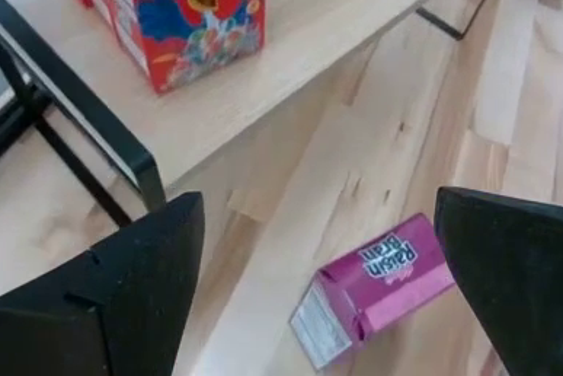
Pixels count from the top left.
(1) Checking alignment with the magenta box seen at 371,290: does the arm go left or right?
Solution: I'd say right.
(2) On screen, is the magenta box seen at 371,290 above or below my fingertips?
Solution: The magenta box seen at 371,290 appears below the fingertips in the picture.
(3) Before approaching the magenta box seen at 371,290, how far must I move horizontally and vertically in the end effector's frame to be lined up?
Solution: Move 3.9 cm to the right and 10.4 cm down.
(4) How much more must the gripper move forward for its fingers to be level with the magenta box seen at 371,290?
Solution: 10.0 cm from the fingertips.
